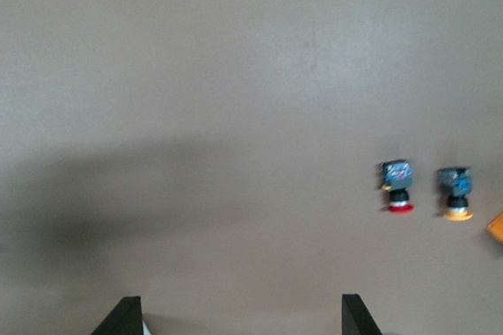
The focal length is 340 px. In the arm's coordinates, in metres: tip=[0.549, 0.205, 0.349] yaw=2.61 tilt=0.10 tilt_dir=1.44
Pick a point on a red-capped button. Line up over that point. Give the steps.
Red-capped button: at (397, 185)
Going straight down, the gripper lands at: (245, 170)
Error right in the picture ≈ 0.221 m
Error up in the picture ≈ -0.023 m
Picture right, in the arm's axes = (cos(yaw), sin(yaw)) = (cos(2.61), sin(2.61)) = (-0.862, 0.507)
Picture up, in the arm's axes = (-sin(yaw), cos(yaw)) = (-0.507, -0.862)
Move = error right × picture right + error up × picture up = 0.221 × (-0.862, 0.507) + (-0.023) × (-0.507, -0.862) = (-0.179, 0.132) m
New position = tip + move = (0.549, 0.205) + (-0.179, 0.132) = (0.370, 0.337) m
Distance to move = √((-0.179)² + 0.132²) = 0.222 m
Lined up already (within 0.02 m)? 0.222 ≥ 0.02, so no
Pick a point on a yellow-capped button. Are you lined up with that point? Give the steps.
Yellow-capped button: at (455, 192)
Going straight down, the gripper lands at: (245, 170)
Error right in the picture ≈ 0.310 m
Error up in the picture ≈ -0.034 m
Picture right, in the arm's axes = (cos(yaw), sin(yaw)) = (cos(2.61), sin(2.61)) = (-0.862, 0.507)
Picture up, in the arm's axes = (-sin(yaw), cos(yaw)) = (-0.507, -0.862)
Move = error right × picture right + error up × picture up = 0.310 × (-0.862, 0.507) + (-0.034) × (-0.507, -0.862) = (-0.250, 0.186) m
New position = tip + move = (0.549, 0.205) + (-0.250, 0.186) = (0.299, 0.391) m
Distance to move = √((-0.250)² + 0.186²) = 0.312 m
Lined up (within 0.02 m)? 0.312 ≥ 0.02, so no
